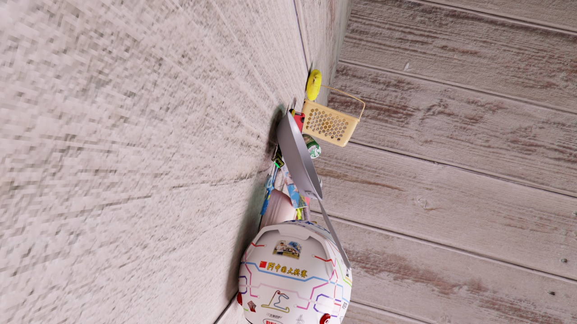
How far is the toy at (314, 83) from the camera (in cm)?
125.3
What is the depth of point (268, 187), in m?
0.950
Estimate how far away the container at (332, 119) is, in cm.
134.0
